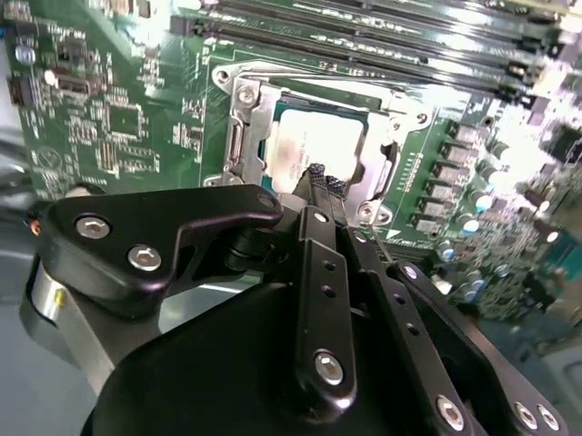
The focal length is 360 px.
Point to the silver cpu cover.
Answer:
(256, 137)

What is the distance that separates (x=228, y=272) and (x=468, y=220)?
14.1cm

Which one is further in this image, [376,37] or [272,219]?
[376,37]

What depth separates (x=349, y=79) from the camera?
0.160 m

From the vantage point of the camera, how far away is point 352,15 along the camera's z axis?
0.146 metres

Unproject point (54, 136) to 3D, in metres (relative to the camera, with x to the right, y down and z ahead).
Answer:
(-0.118, -0.040, 0.178)

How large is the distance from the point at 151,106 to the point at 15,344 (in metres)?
0.147

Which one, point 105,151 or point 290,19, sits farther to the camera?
point 105,151

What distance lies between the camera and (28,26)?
153mm

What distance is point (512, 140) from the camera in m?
0.174

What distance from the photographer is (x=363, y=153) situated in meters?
0.165

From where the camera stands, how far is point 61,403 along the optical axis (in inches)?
8.59

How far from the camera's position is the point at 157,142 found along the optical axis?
0.586 feet

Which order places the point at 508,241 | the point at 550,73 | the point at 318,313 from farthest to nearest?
the point at 508,241 > the point at 550,73 > the point at 318,313

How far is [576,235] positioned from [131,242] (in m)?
0.205

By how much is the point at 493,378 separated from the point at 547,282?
0.518 feet

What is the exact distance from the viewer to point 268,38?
0.495 feet

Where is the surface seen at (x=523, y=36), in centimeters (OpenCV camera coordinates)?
(9.6, -7.4, 14.7)
